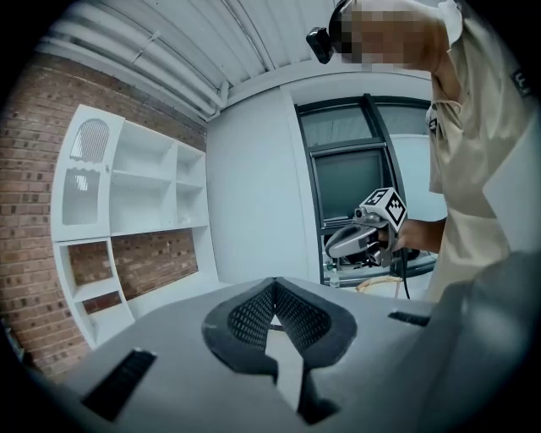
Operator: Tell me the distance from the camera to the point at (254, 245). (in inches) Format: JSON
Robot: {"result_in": 48.2}
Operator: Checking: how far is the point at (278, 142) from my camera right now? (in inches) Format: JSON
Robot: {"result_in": 45.5}
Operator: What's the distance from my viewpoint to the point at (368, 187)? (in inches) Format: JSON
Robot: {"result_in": 46.7}
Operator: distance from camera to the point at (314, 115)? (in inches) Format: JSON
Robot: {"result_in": 54.2}
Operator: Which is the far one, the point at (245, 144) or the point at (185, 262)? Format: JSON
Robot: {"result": "point at (245, 144)"}
